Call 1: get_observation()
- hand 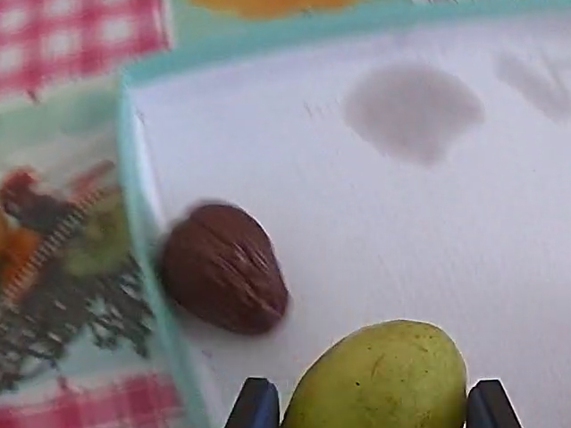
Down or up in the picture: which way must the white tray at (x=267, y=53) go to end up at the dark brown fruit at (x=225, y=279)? down
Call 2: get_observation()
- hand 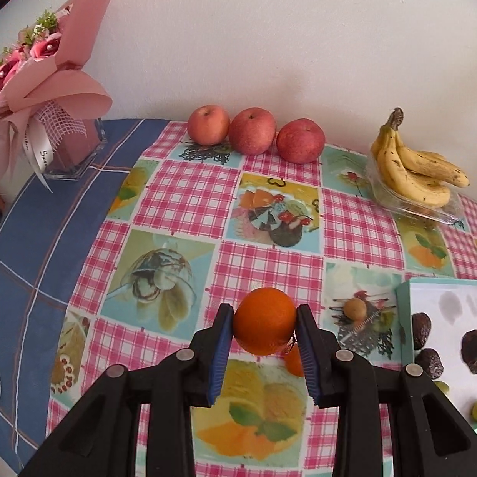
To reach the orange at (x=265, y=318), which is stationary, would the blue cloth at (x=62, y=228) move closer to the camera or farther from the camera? closer
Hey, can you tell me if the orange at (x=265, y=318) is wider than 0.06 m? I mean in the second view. No
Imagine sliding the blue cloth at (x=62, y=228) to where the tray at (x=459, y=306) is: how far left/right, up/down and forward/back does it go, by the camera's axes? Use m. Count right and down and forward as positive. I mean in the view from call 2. [0.595, 0.118, 0.007]
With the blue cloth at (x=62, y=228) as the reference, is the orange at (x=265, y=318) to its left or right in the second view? right
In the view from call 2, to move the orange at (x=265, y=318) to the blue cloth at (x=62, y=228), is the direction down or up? up
